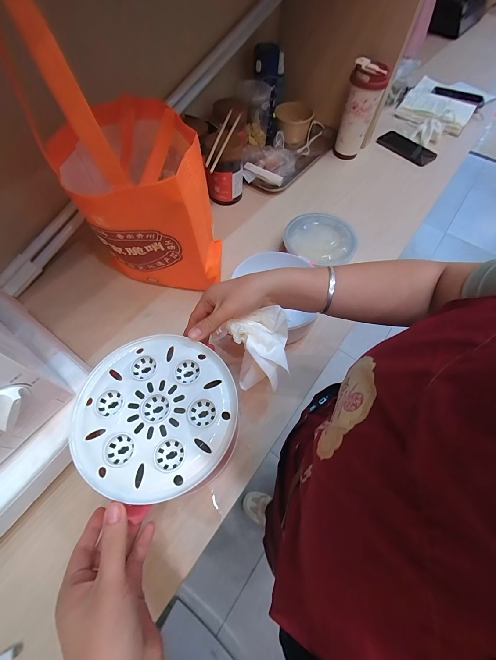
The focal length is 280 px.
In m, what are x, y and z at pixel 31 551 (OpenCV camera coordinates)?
(-0.271, 0.278, 0.345)

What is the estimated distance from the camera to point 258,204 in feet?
2.260

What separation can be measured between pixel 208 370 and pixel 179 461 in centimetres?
9.2

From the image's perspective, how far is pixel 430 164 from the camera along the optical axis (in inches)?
31.75

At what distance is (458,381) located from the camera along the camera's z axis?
14.0 centimetres

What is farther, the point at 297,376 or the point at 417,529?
the point at 297,376

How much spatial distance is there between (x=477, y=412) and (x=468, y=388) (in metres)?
0.016

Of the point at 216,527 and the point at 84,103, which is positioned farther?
the point at 216,527

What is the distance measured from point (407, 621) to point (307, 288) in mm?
260

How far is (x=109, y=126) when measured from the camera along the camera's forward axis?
440mm

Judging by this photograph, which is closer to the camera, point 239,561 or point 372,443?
point 372,443

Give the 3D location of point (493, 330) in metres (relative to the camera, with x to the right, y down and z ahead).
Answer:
(0.153, 0.000, 0.172)

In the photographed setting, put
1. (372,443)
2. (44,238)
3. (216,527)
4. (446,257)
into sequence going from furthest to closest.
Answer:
(446,257) → (44,238) → (216,527) → (372,443)

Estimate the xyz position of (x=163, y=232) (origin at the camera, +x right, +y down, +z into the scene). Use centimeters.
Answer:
(-12.0, -14.0, 39.4)

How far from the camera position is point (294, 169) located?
73.6 centimetres

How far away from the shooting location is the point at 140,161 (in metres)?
0.496

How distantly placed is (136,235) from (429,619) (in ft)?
1.462

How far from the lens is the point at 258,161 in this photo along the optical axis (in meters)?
0.713

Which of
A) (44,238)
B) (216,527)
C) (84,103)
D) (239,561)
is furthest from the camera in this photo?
(239,561)

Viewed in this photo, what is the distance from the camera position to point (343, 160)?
0.781 metres

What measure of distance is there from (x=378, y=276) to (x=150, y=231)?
1.005 feet

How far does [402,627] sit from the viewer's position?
12.2cm

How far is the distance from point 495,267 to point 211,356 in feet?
0.928
